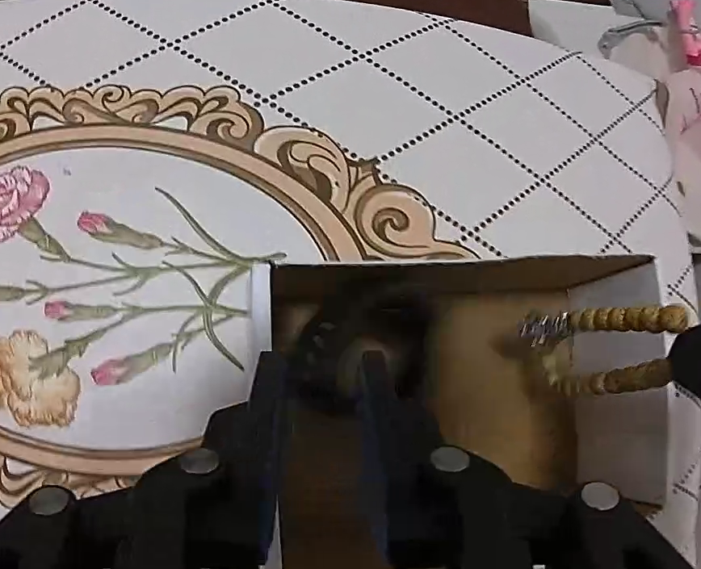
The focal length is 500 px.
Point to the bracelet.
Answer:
[618,334]

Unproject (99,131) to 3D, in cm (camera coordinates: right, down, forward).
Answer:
(-12.2, -7.3, 21.2)

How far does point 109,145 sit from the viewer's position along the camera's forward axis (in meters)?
0.212

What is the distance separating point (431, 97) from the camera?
0.852 feet

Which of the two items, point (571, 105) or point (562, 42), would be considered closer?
point (571, 105)

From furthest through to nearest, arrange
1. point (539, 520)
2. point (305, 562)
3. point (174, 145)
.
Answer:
point (174, 145)
point (305, 562)
point (539, 520)

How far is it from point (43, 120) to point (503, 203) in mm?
246

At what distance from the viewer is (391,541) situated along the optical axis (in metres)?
0.073

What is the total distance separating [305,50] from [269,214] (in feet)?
0.315

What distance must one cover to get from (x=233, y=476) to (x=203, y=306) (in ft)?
0.456

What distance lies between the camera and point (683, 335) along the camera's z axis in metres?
0.117

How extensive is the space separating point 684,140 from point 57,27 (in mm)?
834

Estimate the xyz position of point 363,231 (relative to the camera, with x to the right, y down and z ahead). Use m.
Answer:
(0.006, -0.025, 0.237)

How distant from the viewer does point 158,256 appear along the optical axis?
8.32 inches

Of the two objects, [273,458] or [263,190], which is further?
[263,190]

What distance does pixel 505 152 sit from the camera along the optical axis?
0.871 ft

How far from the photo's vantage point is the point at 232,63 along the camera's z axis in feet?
0.769

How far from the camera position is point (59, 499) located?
0.068m

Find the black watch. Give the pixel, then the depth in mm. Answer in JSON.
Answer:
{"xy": [351, 334], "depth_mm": 197}
